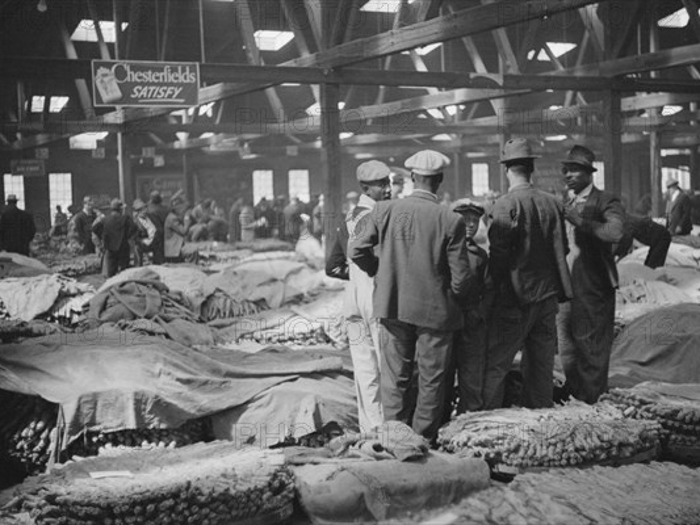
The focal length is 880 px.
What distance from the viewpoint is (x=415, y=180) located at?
17.9 feet

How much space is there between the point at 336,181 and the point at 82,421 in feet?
22.0

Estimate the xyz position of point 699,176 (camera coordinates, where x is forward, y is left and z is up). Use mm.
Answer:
(30564, -12156, 2993)

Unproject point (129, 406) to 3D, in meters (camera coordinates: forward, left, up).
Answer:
(5.49, 1.37, -0.89)

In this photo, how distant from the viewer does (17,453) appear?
215 inches

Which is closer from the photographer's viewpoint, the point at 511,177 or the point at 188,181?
the point at 511,177

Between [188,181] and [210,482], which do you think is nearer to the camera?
[210,482]

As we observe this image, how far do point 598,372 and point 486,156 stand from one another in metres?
24.5

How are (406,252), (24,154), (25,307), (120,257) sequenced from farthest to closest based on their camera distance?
(24,154)
(120,257)
(25,307)
(406,252)

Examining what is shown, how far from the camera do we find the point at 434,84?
40.0 ft

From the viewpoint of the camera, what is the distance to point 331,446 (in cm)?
482

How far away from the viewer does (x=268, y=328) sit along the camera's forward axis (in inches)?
325

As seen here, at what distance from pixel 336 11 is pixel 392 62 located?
9.69 meters

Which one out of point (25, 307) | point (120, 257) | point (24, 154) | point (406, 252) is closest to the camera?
point (406, 252)

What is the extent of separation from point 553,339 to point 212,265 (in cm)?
844

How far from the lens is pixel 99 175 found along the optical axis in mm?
24957

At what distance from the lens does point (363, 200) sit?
19.1 ft

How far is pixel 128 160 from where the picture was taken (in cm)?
1613

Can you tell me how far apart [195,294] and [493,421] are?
457 centimetres

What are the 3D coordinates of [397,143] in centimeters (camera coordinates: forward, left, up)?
(2511, -134, 338)

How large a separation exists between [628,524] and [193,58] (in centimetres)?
1645

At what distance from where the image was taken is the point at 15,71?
9778 mm

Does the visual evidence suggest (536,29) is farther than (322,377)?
Yes
